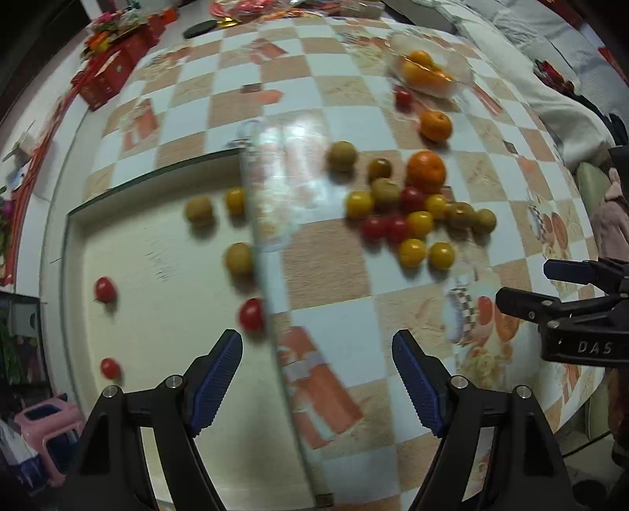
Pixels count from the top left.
the spot at pixel (369, 285) camera depth = 18.4 centimeters.
sensor-to-orange at (426, 168) distance = 17.3 centimeters.
camera proximity the spot at pixel (144, 158) vs the white tray at (169, 346) = The white tray at (169, 346).
the spot at pixel (431, 439) distance from lens = 15.8 centimeters.
greater camera distance (the spot at pixel (239, 255), the spot at pixel (188, 377)) = The spot at pixel (239, 255).
the spot at pixel (442, 143) camera depth = 21.5 centimeters.
the spot at pixel (420, 112) depth = 22.4 centimeters.
